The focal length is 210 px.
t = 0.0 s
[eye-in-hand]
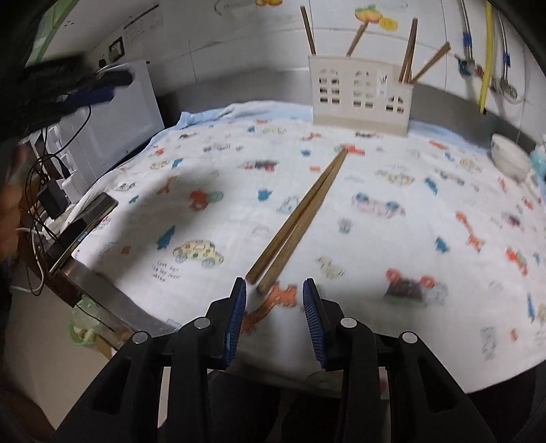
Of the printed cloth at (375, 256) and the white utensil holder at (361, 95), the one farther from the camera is the white utensil holder.
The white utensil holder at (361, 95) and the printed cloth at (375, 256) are 12.0 inches apart.
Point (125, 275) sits 6.3 inches from the camera.
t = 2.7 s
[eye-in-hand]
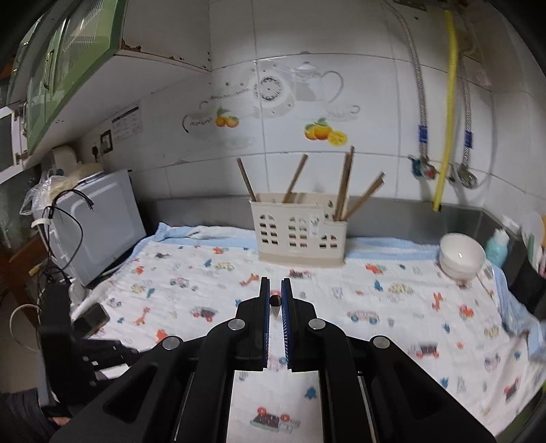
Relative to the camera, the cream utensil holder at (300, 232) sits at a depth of 16.2 inches.
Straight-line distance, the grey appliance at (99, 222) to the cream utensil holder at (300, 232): 21.3 inches.
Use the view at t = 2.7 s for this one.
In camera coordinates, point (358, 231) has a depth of 20.1 inches.
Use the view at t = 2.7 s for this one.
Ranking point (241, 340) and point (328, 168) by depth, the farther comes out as point (328, 168).
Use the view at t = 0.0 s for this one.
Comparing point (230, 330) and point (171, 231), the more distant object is point (171, 231).
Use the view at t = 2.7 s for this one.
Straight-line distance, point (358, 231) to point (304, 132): 11.1 inches.
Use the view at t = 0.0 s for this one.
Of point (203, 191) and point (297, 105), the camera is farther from point (297, 105).
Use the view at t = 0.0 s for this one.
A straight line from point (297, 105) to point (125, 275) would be 18.5 inches long.
